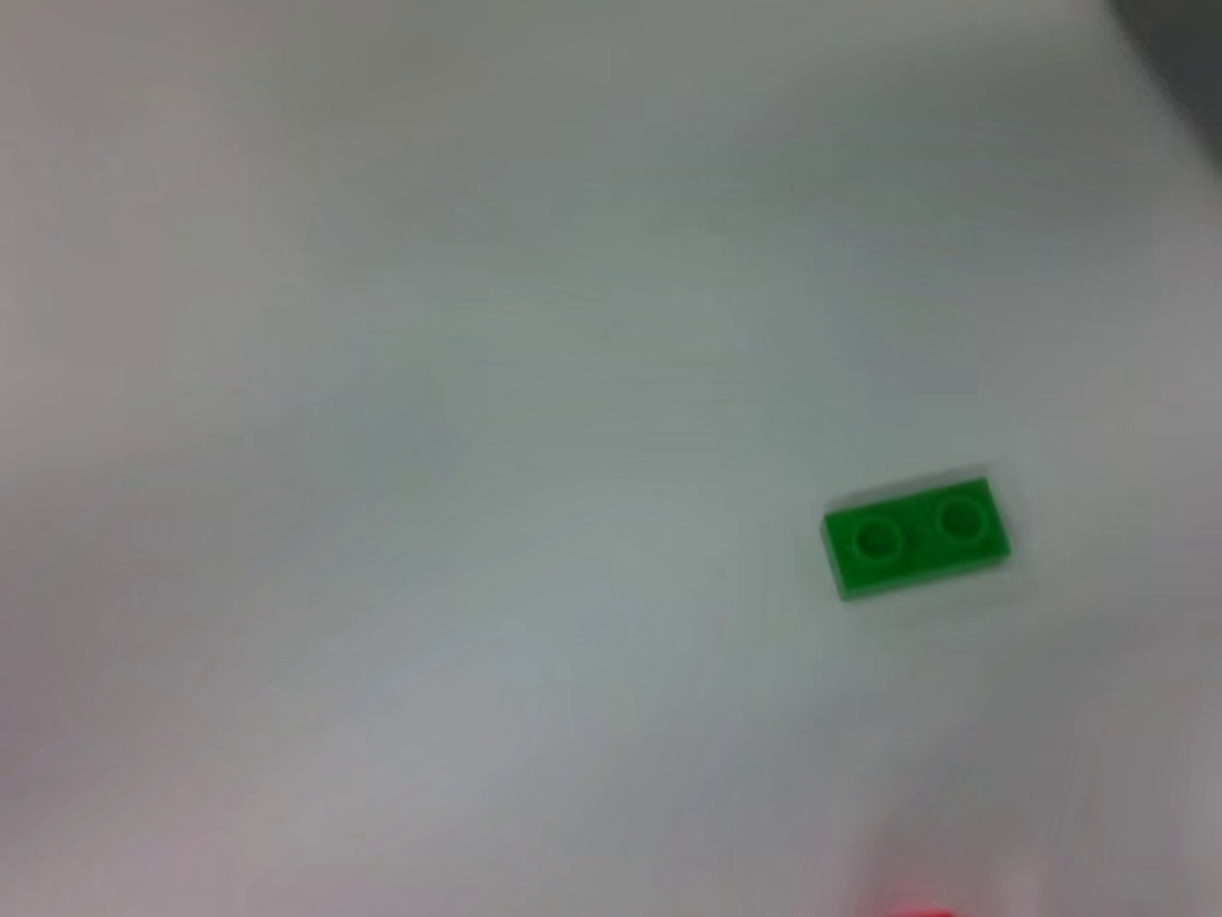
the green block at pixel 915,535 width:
0.7 in
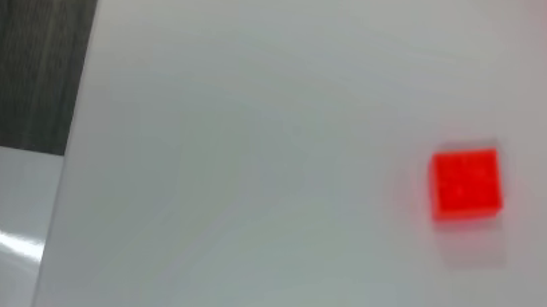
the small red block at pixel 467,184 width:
0.7 in
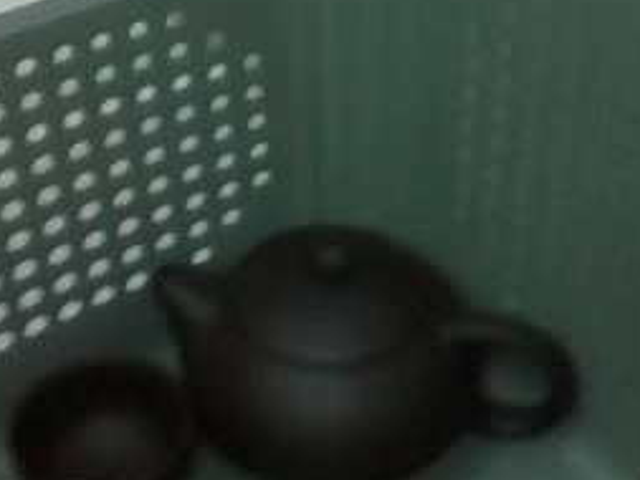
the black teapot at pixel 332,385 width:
3.3 in
